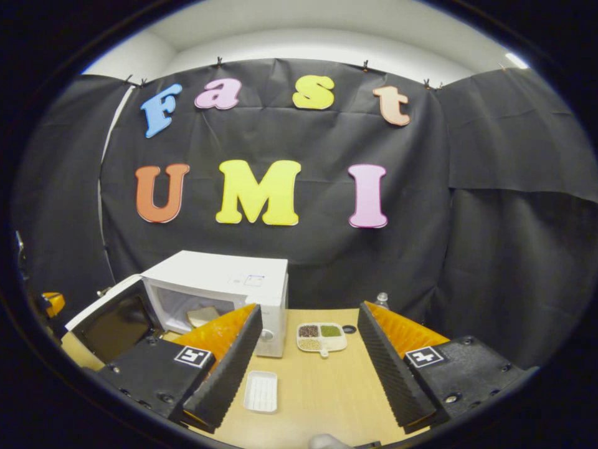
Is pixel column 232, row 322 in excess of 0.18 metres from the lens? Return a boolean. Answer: false
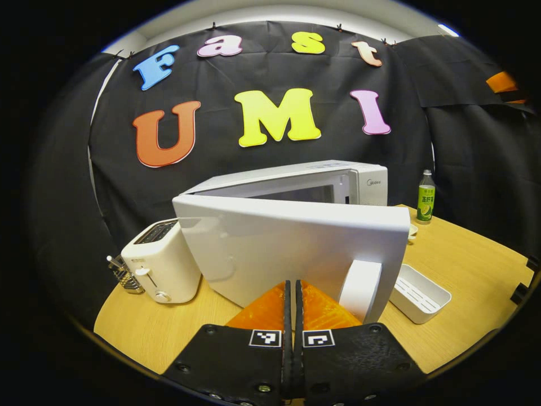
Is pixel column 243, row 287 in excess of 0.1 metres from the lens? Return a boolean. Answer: true
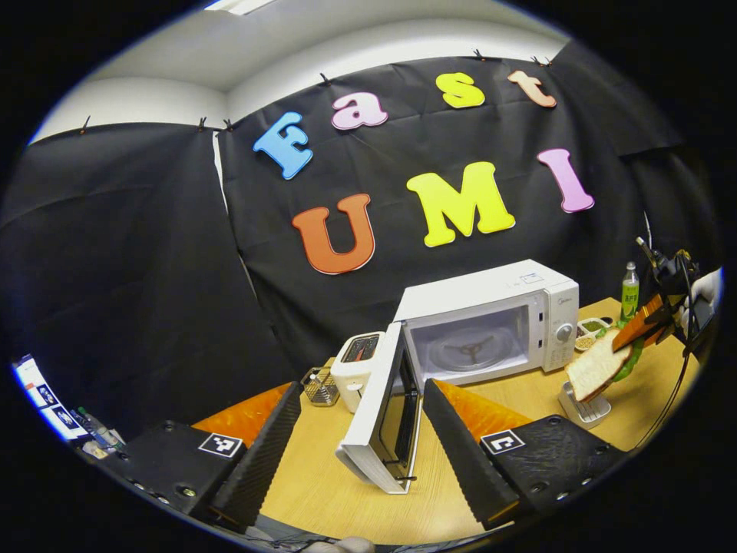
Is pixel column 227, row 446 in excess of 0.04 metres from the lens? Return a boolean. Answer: true
